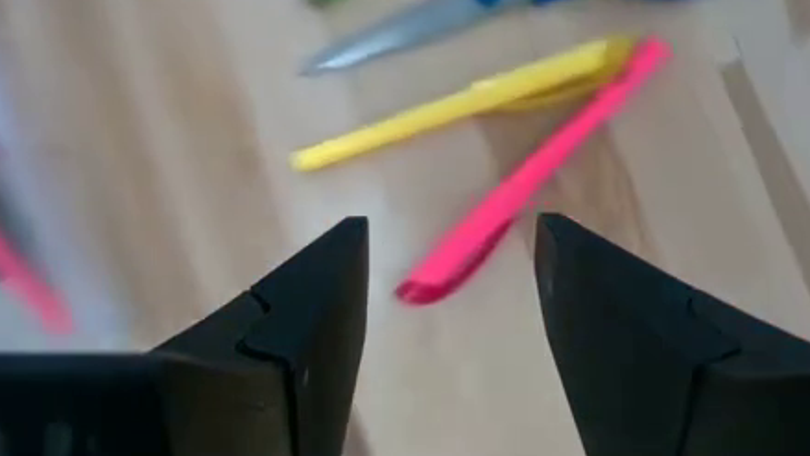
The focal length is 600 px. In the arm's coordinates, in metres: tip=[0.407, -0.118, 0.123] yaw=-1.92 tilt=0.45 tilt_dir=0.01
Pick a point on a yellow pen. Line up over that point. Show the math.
Yellow pen: pixel (464, 104)
Where the gripper would land: (481, 213)
Offset right in the picture ≈ -0.007 m
Offset up in the picture ≈ 0.042 m
Picture right, in the arm's axes = (cos(yaw), sin(yaw)) = (cos(-1.92), sin(-1.92)) = (-0.342, -0.940)
Picture up, in the arm's axes = (-sin(yaw), cos(yaw)) = (0.940, -0.342)
Move = offset right × picture right + offset up × picture up = -0.007 × (-0.342, -0.940) + 0.042 × (0.940, -0.342) = (0.042, -0.008) m
Goal = tip + move = (0.407, -0.118) + (0.042, -0.008) = (0.449, -0.126) m
Distance to move = √(0.042² + (-0.008)²) = 0.043 m
Lined up before the move (within 0.02 m)? 0.043 ≥ 0.02, so no
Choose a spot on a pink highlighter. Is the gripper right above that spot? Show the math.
Pink highlighter: pixel (532, 172)
Where the gripper would land: (481, 213)
Offset right in the picture ≈ 0.019 m
Offset up in the picture ≈ 0.015 m
Picture right, in the arm's axes = (cos(yaw), sin(yaw)) = (cos(-1.92), sin(-1.92)) = (-0.342, -0.940)
Picture up, in the arm's axes = (-sin(yaw), cos(yaw)) = (0.940, -0.342)
Move = offset right × picture right + offset up × picture up = 0.019 × (-0.342, -0.940) + 0.015 × (0.940, -0.342) = (0.008, -0.023) m
Goal = tip + move = (0.407, -0.118) + (0.008, -0.023) = (0.415, -0.141) m
Distance to move = √(0.008² + (-0.023)²) = 0.024 m
Lined up (within 0.02 m)? 0.024 ≥ 0.02, so no
